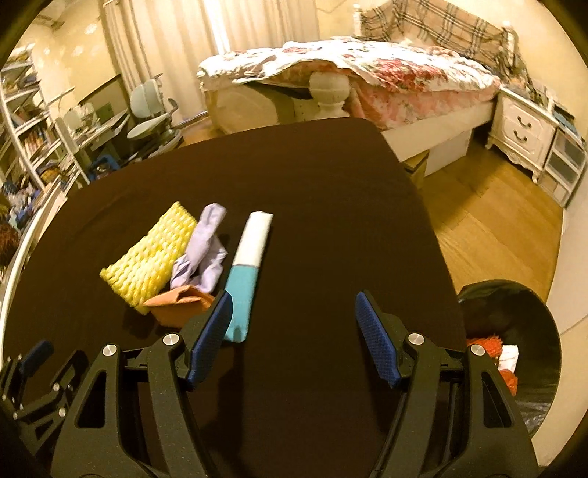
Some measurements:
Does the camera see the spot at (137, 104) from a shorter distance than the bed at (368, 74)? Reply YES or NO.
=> NO
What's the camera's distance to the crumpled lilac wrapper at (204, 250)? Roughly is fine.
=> Approximately 148 millimetres.
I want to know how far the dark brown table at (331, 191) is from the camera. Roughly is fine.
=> About 190 millimetres.
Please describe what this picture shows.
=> A gripper with dark jaws is positioned over a dark table holding a few small colorful items, with a bin beside the table and a bed, a nightstand and a desk area in the background.
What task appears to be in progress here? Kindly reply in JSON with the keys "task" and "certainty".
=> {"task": "picking up small items from the table, possibly to place them in the bin", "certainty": "moderate"}
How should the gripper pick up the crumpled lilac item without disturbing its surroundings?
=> Grasp it gently from above and lift it straight up, as other items are touching or very near it.
